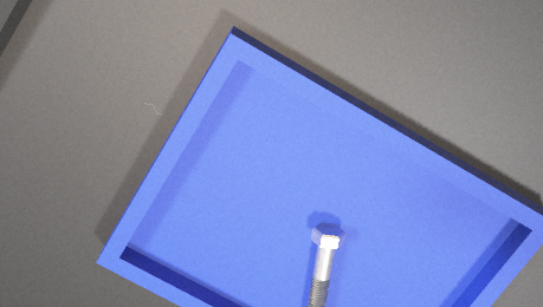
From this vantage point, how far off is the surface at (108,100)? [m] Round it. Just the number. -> 0.21
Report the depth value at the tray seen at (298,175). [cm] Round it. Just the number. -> 22
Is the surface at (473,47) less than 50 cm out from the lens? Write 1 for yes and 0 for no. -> 1
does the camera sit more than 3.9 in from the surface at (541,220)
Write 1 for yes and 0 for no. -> 1
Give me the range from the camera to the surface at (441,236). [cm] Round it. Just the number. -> 23
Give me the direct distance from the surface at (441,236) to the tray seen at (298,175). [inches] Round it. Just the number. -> 2
